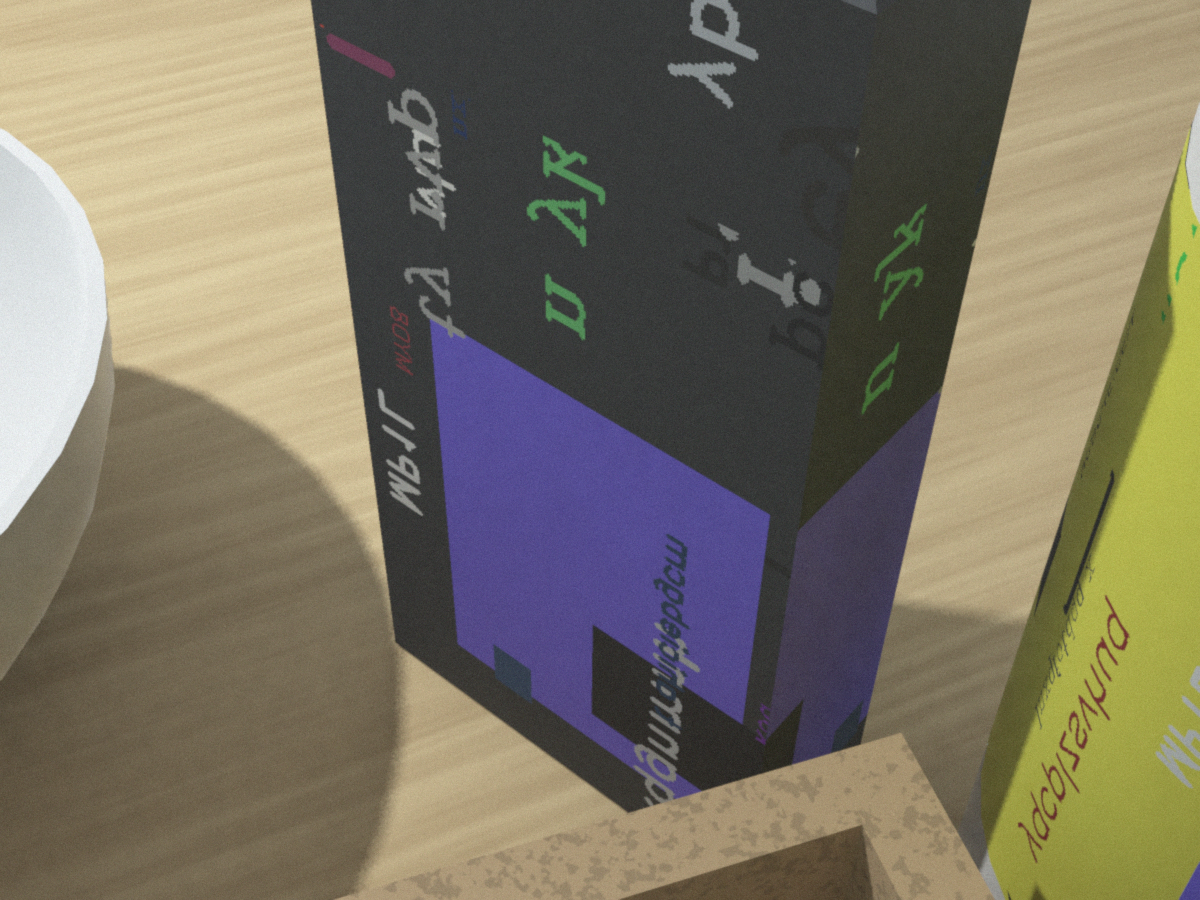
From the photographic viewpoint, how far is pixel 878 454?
0.217 m

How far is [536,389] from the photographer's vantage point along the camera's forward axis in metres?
0.228

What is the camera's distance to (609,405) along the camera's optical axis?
218 mm

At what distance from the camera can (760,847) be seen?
198 mm

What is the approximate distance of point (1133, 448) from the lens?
0.175 m

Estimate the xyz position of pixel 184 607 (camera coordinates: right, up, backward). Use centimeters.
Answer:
(-8.4, -3.2, -31.8)

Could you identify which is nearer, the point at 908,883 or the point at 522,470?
the point at 908,883

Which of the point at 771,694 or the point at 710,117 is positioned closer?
the point at 710,117

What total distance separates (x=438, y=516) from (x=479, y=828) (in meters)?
0.059

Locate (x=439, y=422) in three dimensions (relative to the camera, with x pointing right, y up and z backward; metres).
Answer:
(-0.026, 0.004, -0.252)

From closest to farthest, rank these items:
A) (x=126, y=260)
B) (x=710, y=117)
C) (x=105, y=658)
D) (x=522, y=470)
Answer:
1. (x=710, y=117)
2. (x=522, y=470)
3. (x=105, y=658)
4. (x=126, y=260)

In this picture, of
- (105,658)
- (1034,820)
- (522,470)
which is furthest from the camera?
(105,658)

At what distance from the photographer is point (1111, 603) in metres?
0.185

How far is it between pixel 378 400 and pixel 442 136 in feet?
0.209

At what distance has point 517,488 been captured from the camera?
0.247m

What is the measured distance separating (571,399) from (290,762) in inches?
4.31

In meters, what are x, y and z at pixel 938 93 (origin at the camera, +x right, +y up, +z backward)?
(0.037, 0.039, -0.173)

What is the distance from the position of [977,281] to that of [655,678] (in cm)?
18.3

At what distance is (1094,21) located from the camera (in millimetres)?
482

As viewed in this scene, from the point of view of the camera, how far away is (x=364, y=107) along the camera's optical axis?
0.712ft

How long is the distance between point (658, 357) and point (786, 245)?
32 mm

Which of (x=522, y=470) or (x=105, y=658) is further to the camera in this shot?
(x=105, y=658)

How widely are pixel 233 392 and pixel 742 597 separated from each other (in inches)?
6.99
